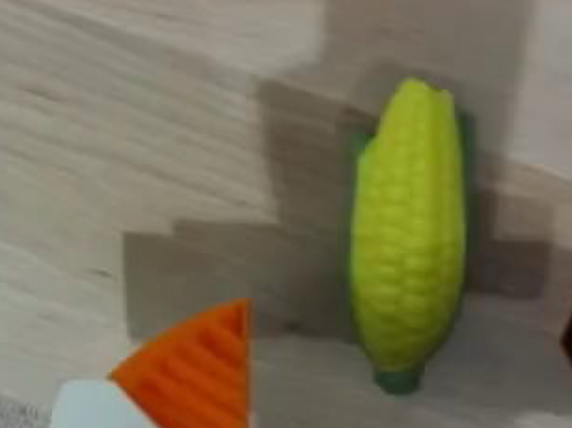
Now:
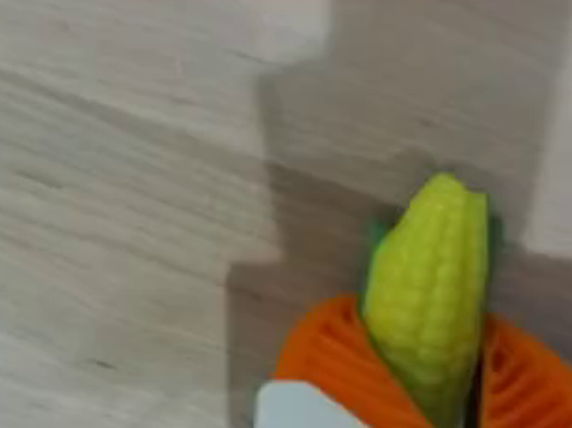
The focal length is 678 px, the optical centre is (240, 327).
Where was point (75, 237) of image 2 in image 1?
[77, 151]
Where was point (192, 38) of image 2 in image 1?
out of view
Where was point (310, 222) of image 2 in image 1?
[289, 131]
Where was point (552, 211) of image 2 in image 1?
[507, 115]
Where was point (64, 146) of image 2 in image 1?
[66, 65]
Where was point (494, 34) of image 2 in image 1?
out of view
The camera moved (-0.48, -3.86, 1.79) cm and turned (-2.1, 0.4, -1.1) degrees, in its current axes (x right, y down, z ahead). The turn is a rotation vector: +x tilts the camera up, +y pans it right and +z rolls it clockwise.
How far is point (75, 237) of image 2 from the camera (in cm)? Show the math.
In image 1: (77, 151)
Lens distortion: small
Without the rotation = (77, 151) rotated by (2.1, -0.4, 1.1) degrees = (74, 121)
Shift in y = 121 - 237 = -116 px
Pixels from centre = 121 - 327 = -206 px
Depth = (focal length * move down - pixels from centre * move ahead) / shift = (678 * (-3.86) - (-206) * 1.79) / (-116) = (-2617.08 - (-368.74)) / (-116) = -2248.34 / (-116) = 19.4 cm
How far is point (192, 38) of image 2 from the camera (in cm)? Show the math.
In image 1: out of view, so can't triangulate
Depth by eye: about 17.6 cm
